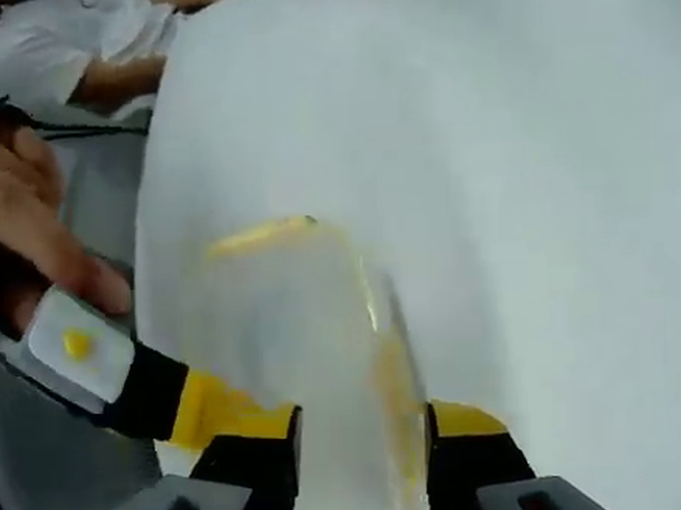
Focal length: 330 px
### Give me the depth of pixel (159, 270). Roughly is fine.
27cm.

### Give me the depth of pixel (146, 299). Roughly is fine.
27cm.

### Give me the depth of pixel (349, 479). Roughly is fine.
18cm.

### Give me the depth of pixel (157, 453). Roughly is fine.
23cm.

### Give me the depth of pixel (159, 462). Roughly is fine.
23cm.

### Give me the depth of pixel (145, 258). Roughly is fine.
28cm.

